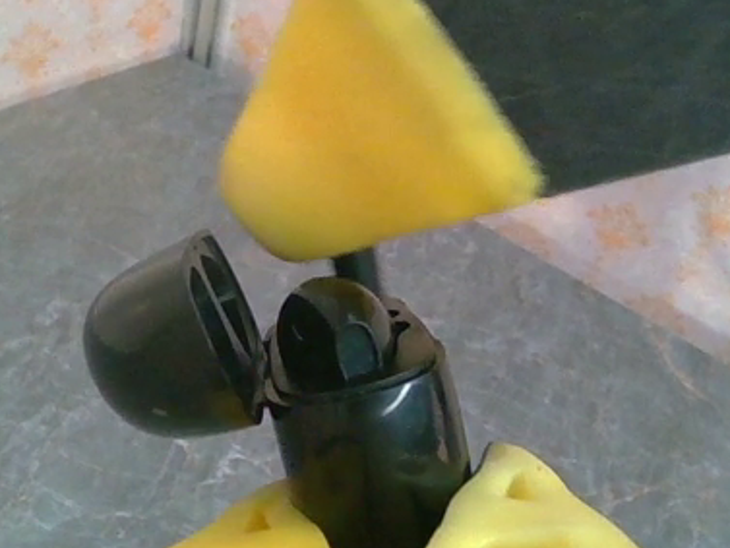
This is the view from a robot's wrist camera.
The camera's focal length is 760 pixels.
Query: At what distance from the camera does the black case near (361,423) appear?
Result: 74 millimetres
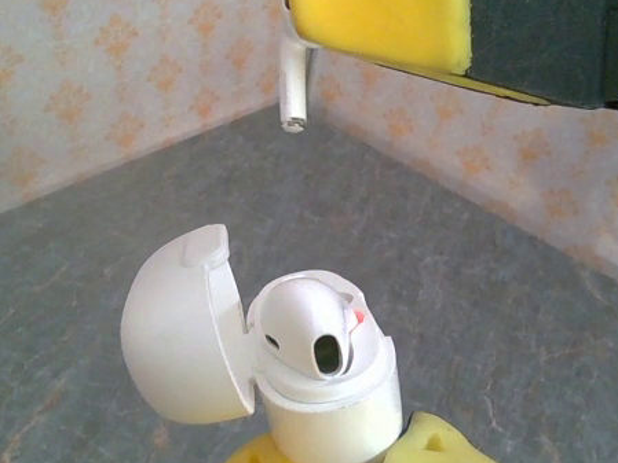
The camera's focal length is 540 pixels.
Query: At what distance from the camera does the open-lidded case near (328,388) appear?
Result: 71 millimetres
